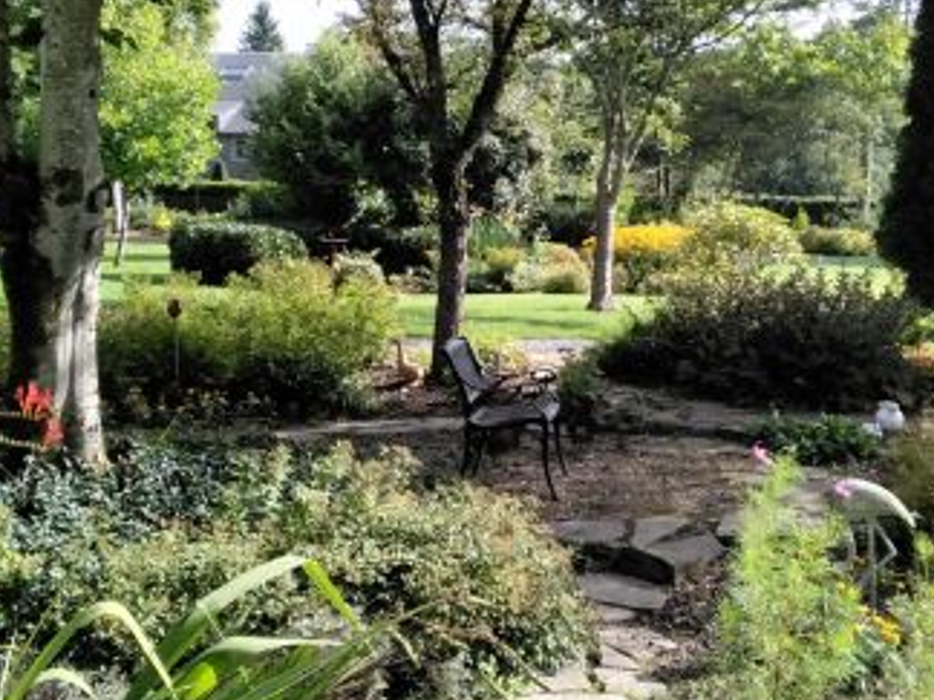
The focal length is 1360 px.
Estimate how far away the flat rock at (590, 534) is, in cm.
612.1
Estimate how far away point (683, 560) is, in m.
5.738
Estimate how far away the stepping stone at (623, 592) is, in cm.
546.9
